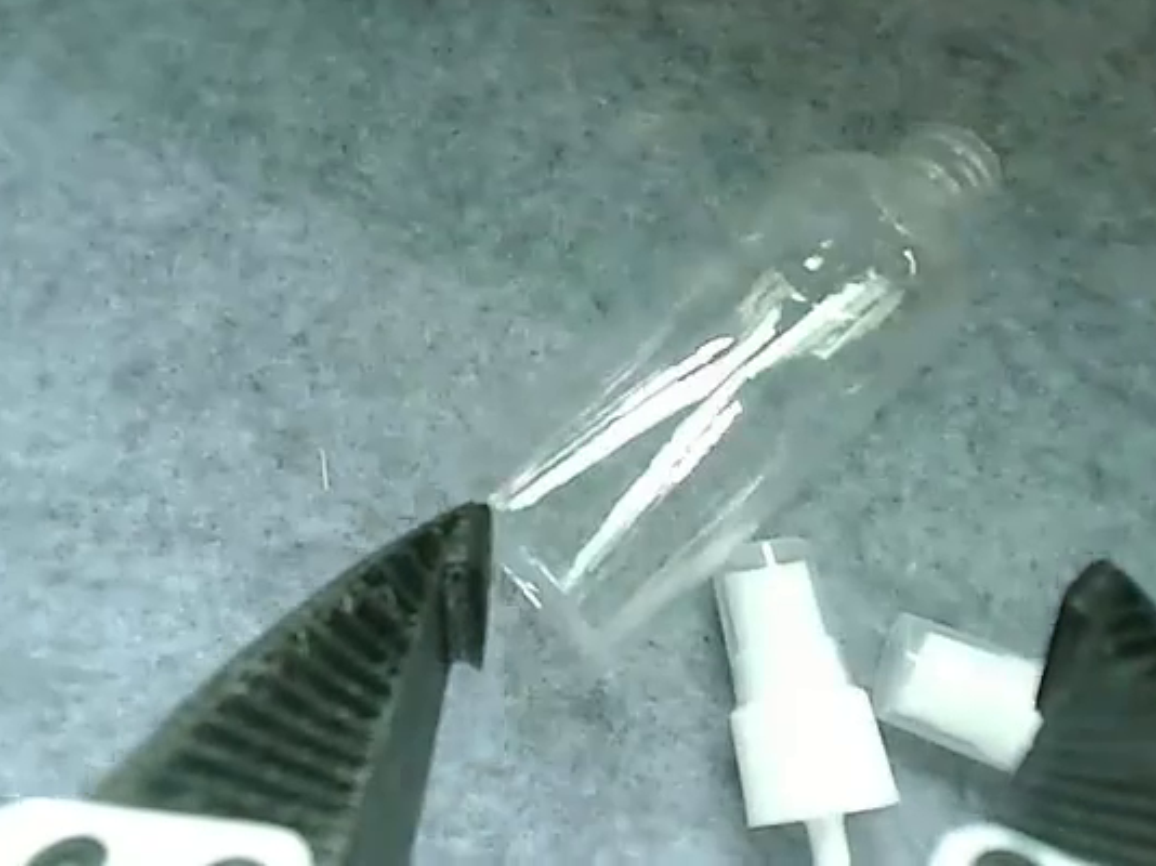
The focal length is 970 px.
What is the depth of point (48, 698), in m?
0.171
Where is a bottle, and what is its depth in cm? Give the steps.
Position in the image: (825, 304)
Opposite edges: (544, 609), (974, 137)
Apparent size = sqrt((974 - 544)**2 + (609 - 137)**2) = 639 px
Actual size ~ 13.3 cm
Depth = focal length * actual size / apparent size = 970 * 13.3 / 639 = 20.2 cm
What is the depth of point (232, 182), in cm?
21.0
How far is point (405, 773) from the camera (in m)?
0.096
